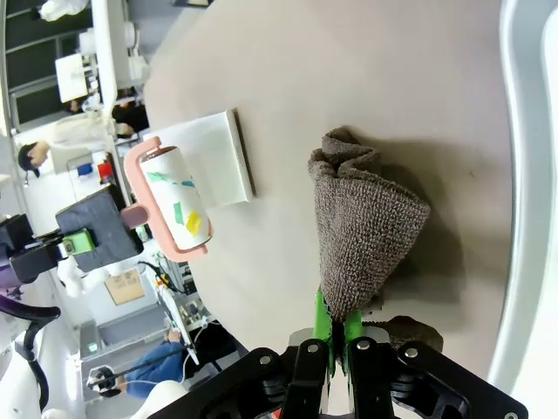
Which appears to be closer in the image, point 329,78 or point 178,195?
point 329,78

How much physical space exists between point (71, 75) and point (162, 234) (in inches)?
195.53

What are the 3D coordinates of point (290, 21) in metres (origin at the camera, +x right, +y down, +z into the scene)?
(0.013, -0.156, 0.218)

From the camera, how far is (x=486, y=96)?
0.124 meters

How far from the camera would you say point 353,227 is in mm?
124

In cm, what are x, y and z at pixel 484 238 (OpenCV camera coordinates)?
(11.6, 1.1, 15.0)

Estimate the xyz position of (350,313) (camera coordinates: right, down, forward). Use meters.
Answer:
(0.032, 0.039, 0.125)

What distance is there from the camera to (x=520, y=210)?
0.353 feet

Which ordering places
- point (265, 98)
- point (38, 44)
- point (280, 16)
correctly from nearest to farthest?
point (280, 16) → point (265, 98) → point (38, 44)

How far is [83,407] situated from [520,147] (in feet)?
15.686

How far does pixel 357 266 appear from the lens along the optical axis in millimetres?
125

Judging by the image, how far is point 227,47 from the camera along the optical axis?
30.8cm

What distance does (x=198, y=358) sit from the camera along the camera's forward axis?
2.125m

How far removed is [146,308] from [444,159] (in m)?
5.634

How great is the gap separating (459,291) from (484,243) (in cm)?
3.8

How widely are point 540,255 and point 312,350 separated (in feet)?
0.401

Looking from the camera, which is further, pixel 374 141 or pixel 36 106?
pixel 36 106

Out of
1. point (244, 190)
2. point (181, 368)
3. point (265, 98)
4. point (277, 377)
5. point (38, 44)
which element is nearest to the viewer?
point (277, 377)

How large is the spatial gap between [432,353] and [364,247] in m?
0.050

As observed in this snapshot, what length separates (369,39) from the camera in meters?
0.170

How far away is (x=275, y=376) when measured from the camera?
9.0cm

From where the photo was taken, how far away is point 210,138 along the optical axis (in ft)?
1.088

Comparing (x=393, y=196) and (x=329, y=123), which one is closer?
(x=393, y=196)
